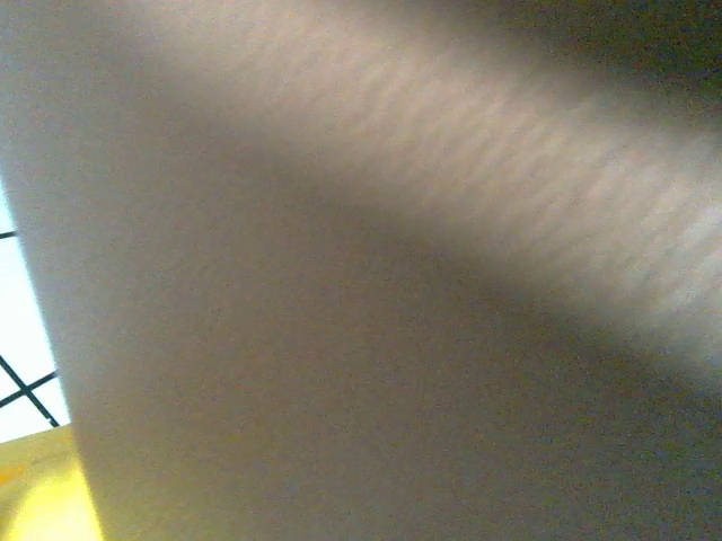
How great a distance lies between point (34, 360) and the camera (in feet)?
0.90

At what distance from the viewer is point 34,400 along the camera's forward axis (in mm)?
261

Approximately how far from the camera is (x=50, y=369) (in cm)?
27.8
